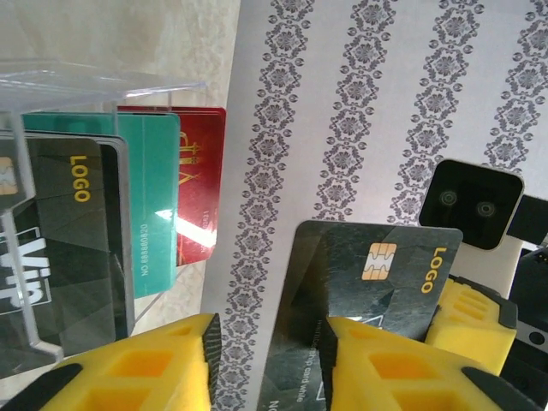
<question>Is it pixel <25, 186> or pixel <128, 258> that's farther from the camera?</question>
<answer>pixel <128, 258></answer>
<question>ok so pixel <200, 27> and pixel <51, 197>, which one is further away from the camera in this shot</question>
<answer>pixel <200, 27></answer>
<question>What's the camera depth reading for pixel <173, 342>?</question>
<answer>72 mm</answer>
<question>Estimate the distance from the camera to pixel <19, 158>.</question>
<answer>84 mm</answer>
<question>How far back from the lens is pixel <238, 58>?</question>
<answer>574 mm</answer>
<question>How far apart are pixel <25, 186> and pixel <200, 27> in real space, point to point?</question>
<answer>303 mm</answer>
